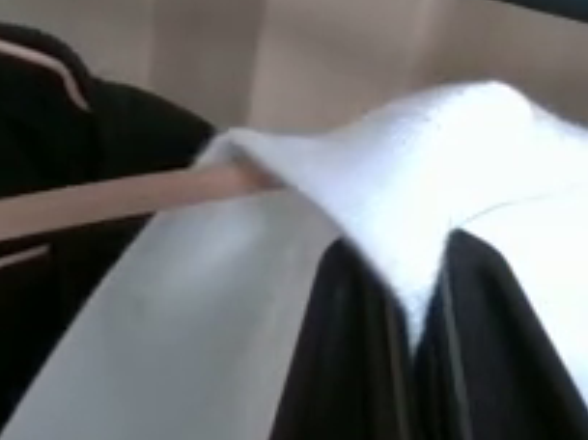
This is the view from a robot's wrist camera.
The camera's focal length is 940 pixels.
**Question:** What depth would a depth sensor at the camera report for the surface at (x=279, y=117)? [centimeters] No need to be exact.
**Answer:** Approx. 61 centimeters

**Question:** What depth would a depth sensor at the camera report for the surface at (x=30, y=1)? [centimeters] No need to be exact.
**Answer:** Approx. 61 centimeters

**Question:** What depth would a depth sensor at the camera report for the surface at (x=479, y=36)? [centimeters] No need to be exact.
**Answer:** Approx. 56 centimeters

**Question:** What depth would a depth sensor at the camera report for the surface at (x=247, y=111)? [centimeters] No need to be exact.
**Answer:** Approx. 61 centimeters

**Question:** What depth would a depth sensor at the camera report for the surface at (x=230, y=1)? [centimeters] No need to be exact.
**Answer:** Approx. 58 centimeters

